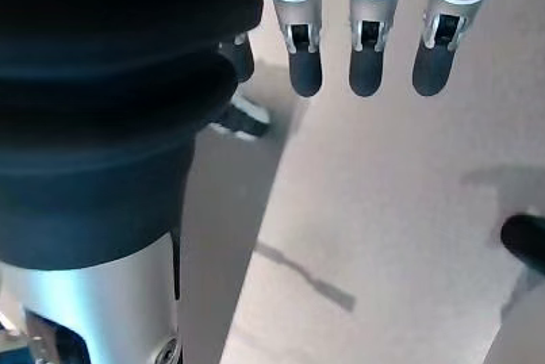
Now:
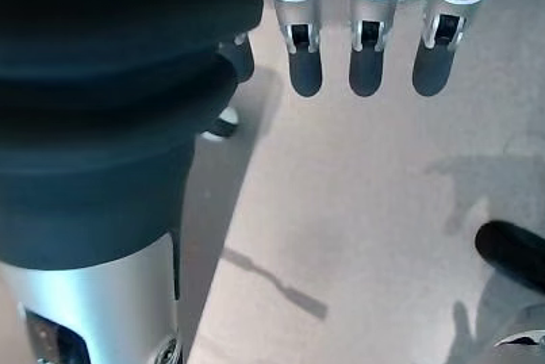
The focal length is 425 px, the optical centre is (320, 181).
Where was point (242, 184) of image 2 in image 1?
[275, 180]
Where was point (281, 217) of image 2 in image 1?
[311, 211]
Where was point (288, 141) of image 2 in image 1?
[318, 138]
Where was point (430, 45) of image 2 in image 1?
on the gripper
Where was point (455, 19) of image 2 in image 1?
on the gripper
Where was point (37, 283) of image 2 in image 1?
on the gripper
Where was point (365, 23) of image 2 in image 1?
on the gripper
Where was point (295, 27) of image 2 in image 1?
on the gripper
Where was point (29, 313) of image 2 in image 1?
on the gripper
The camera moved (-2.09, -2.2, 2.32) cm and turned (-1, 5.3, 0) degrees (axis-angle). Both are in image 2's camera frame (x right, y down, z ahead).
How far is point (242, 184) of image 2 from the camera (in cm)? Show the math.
Same point in image 1: (275, 180)
Lens distortion: small
Without the rotation = (275, 180) rotated by (1, -5.3, 0) degrees = (235, 173)
Shift in y = 173 - 184 = -11 px
Pixels from centre = 173 - 181 = -8 px
Depth = (focal length * move down - pixels from centre * move ahead) / shift = (425 * (-2.2) - (-8) * 2.32) / (-11) = (-935 - (-18.56)) / (-11) = -916.44 / (-11) = 83.3 cm
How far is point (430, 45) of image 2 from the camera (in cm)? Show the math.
Same point in image 1: it moves with the camera, so can't triangulate
Depth by eye: about 15.9 cm
